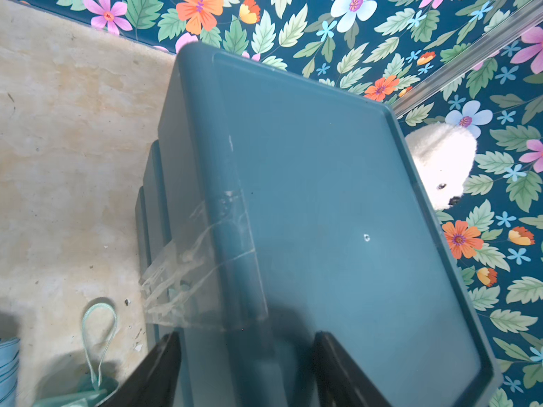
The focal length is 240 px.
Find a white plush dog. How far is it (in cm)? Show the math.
Location: (442, 145)
Edges: (434, 123), (462, 195)
Size in pixels = sqrt((462 - 434)^2 + (195 - 123)^2) = 77 px
True size: about 11.4 cm
Distance from the camera = focal length * true size / size in pixels = 240 * 11.4 / 77 = 35.5 cm
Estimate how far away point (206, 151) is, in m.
0.10
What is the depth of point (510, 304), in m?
0.52
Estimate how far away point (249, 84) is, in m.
0.12
